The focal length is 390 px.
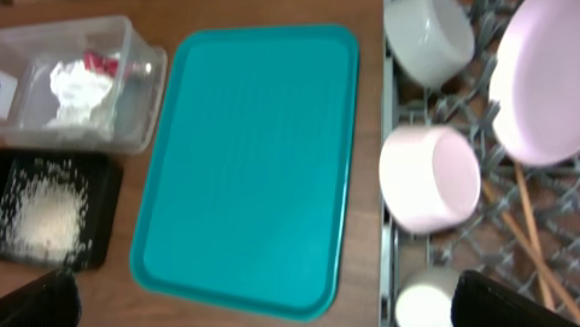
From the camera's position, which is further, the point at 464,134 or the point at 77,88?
the point at 77,88

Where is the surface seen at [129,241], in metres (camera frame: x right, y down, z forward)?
(-0.246, 0.120, 0.588)

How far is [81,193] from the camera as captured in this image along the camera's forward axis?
0.63m

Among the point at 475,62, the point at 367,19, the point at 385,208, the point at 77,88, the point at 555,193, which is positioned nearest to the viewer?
the point at 385,208

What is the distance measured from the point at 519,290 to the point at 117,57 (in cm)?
67.9

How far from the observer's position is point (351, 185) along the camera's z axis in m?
0.53

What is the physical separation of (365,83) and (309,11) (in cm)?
16.0

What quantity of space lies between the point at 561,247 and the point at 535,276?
0.04 metres

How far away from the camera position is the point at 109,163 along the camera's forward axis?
59.6cm

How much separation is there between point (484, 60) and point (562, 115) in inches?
5.62

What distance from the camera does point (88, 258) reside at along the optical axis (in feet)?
1.83

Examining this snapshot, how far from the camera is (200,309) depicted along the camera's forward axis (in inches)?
21.07

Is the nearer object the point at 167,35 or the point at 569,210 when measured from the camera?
the point at 569,210

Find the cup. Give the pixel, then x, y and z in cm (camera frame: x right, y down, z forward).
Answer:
(427, 311), at (12.3, 13.4, 36.7)

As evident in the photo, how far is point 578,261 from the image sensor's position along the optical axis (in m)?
0.43

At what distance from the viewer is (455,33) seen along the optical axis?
43.7 centimetres

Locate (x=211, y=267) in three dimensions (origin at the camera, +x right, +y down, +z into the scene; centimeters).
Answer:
(-10.9, 14.3, 54.2)

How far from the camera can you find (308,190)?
537 millimetres

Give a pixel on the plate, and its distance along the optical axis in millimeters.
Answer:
(569, 64), 382 millimeters
